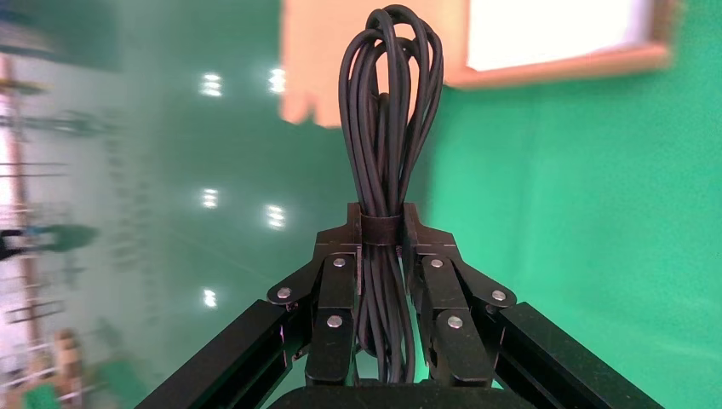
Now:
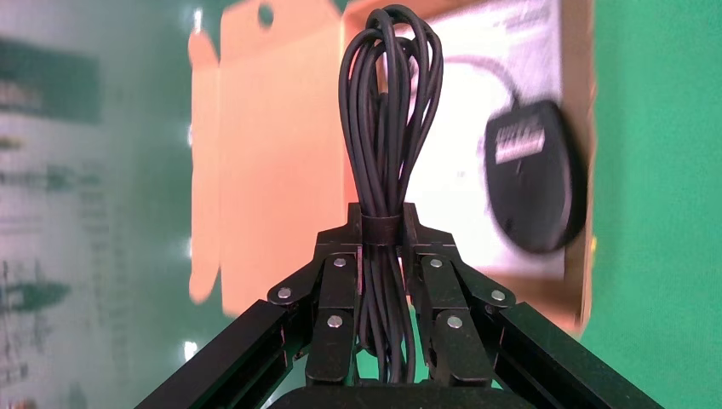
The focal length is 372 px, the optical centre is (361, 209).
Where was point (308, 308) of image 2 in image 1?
on the gripper
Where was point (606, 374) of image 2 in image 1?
on the gripper
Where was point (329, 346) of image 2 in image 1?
on the gripper
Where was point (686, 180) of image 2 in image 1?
out of view
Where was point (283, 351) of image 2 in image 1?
on the gripper
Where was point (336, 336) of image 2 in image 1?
on the gripper
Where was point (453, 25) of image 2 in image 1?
out of view
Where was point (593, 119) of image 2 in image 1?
out of view
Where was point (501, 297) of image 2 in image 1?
on the gripper
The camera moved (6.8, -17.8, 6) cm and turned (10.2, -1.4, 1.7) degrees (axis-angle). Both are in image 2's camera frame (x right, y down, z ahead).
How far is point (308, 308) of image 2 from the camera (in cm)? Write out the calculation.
In image 1: it moves with the camera, so can't triangulate
Estimated depth ≈ 11.1 cm
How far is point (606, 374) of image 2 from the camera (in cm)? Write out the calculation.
In image 1: it moves with the camera, so can't triangulate
Estimated depth ≈ 8.1 cm
